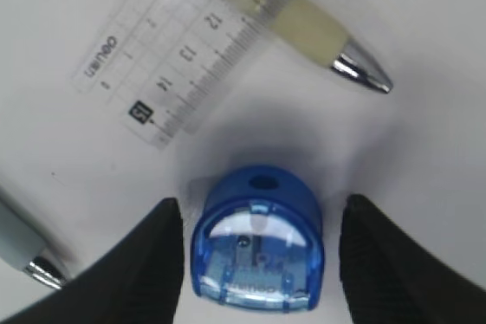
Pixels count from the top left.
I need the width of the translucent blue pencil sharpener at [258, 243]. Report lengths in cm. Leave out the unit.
3.5
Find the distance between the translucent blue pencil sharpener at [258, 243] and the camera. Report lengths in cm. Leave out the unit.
11.3
